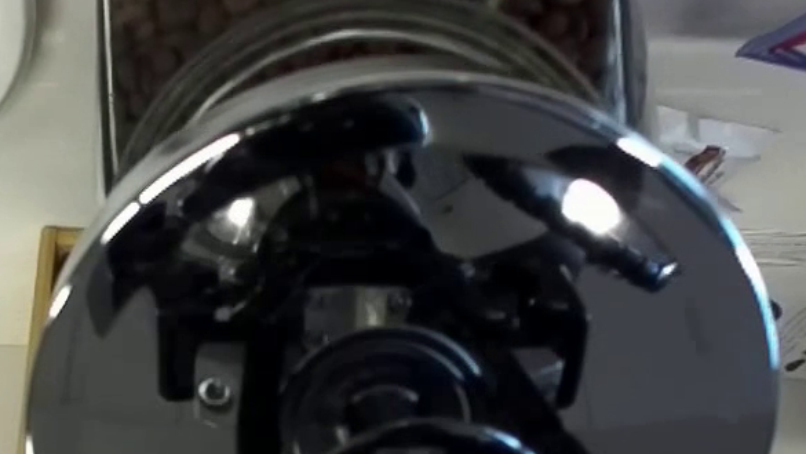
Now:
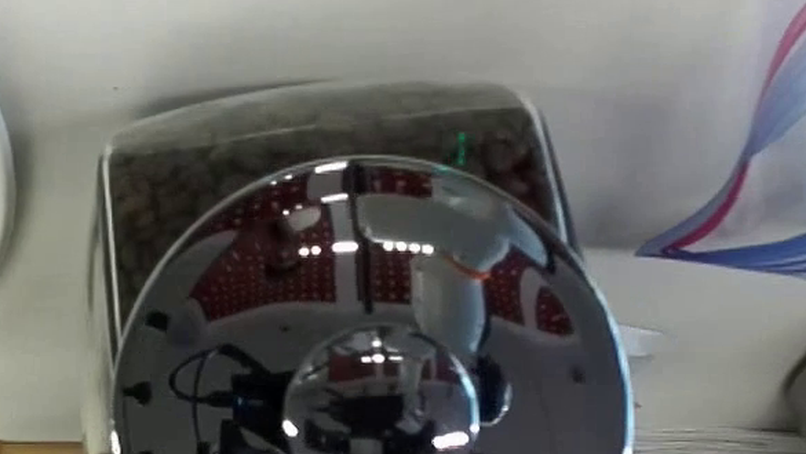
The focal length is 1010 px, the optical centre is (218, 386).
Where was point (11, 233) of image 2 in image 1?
[36, 26]
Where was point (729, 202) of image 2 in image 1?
out of view
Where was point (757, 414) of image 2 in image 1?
out of view
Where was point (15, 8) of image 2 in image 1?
out of view
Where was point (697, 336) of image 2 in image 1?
out of view
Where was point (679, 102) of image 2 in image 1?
out of view
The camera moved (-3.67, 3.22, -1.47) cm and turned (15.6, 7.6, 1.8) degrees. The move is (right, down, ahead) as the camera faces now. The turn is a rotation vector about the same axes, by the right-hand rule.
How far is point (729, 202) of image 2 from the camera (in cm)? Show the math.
Match in image 1: out of view, so can't triangulate
Estimated depth ≈ 34.2 cm
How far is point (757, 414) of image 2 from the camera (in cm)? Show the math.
Match in image 1: out of view, so can't triangulate
Estimated depth ≈ 50.9 cm
